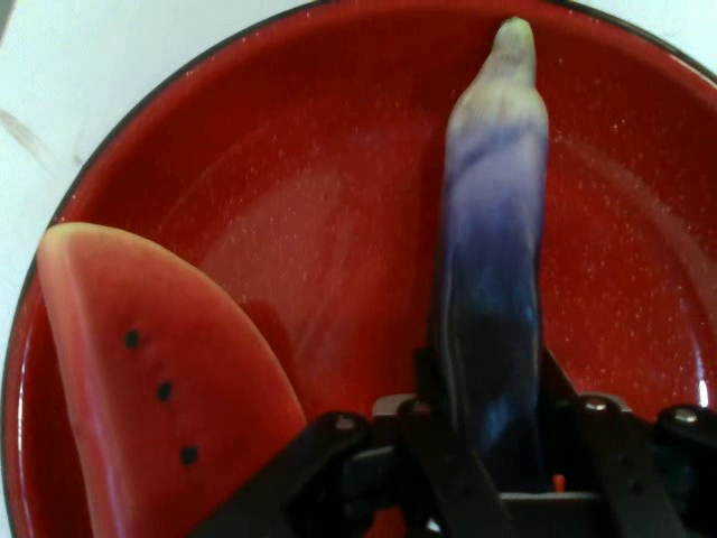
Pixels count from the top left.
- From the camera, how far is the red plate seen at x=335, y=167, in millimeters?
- 235mm.
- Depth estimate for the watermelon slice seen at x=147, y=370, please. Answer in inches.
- 6.6in.
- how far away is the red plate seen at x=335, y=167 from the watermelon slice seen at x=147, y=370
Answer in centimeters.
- 10.1cm.
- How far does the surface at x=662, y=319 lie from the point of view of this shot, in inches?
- 8.5in.
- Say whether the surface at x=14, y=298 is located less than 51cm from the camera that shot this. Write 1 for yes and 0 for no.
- 1
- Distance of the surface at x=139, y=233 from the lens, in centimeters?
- 22.5cm.
